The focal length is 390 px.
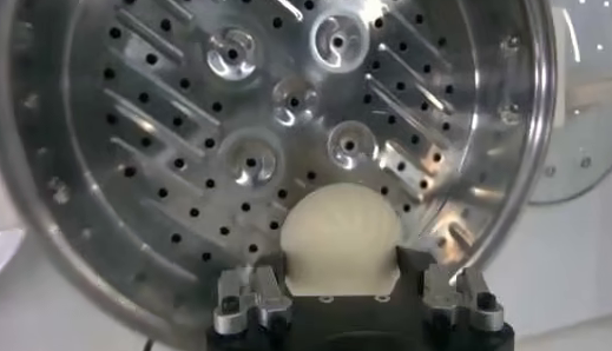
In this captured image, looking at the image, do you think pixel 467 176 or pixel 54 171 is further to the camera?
pixel 467 176

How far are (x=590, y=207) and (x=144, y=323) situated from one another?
56.1 cm

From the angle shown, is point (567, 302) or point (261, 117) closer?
point (261, 117)

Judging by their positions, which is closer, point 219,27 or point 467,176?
point 219,27

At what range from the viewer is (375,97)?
0.27 meters

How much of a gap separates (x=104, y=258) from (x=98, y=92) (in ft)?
0.34

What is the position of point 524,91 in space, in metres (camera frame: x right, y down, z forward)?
(0.138, -0.053, 0.236)

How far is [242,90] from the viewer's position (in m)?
0.26

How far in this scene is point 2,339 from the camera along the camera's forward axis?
1.346 ft

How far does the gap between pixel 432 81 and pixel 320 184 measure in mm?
111

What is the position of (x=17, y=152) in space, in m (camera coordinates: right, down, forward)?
(-0.134, -0.011, 0.186)

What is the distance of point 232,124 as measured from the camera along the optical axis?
265mm

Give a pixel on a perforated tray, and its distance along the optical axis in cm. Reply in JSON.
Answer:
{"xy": [184, 124], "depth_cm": 26.1}

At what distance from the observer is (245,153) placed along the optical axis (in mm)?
270

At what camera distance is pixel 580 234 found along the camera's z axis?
51.3cm

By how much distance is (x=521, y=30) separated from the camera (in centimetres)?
22.6

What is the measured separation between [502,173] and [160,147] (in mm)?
227

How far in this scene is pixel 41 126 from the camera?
21.5cm
